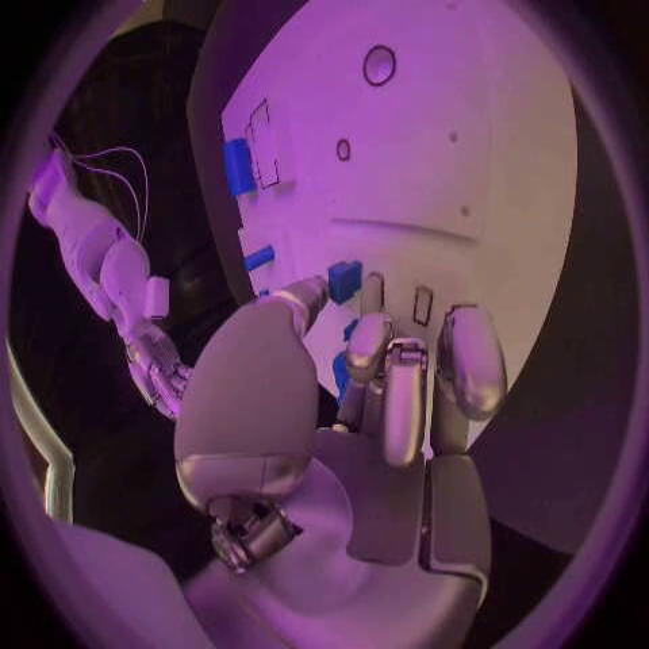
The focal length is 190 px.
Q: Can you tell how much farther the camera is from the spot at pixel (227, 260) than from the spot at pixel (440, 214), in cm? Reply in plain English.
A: It's 32.8 centimeters deeper.
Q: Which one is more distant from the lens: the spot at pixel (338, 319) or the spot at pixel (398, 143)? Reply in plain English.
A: Probably the spot at pixel (338, 319).
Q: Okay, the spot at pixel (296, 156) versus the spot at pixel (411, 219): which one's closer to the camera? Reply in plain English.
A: That's the spot at pixel (411, 219).
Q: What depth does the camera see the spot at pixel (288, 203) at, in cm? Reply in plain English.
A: I'd estimate 16.6 centimeters.
